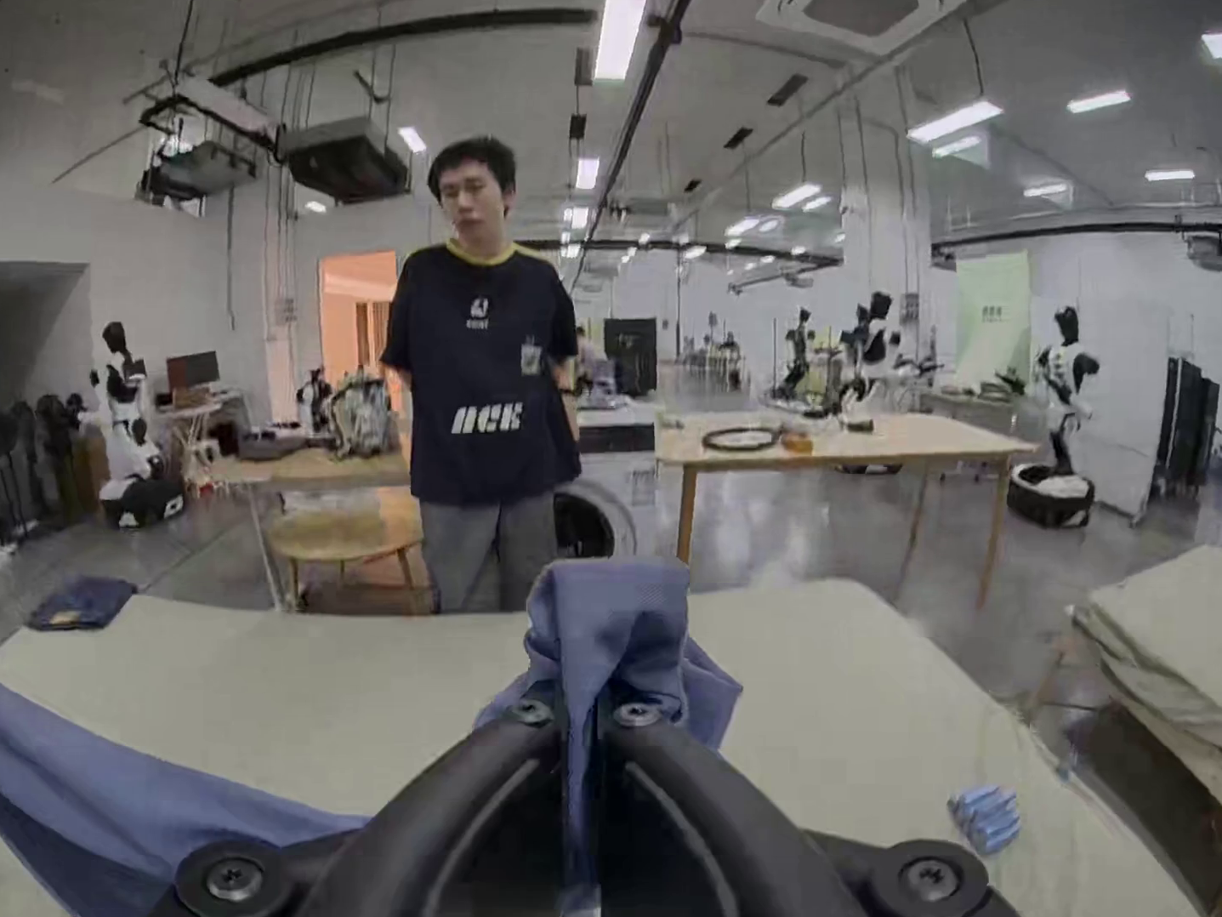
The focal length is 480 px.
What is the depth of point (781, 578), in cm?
223.5
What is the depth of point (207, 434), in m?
3.776
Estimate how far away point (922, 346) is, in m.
5.157
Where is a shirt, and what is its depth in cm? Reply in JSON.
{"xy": [481, 335], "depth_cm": 110.5}
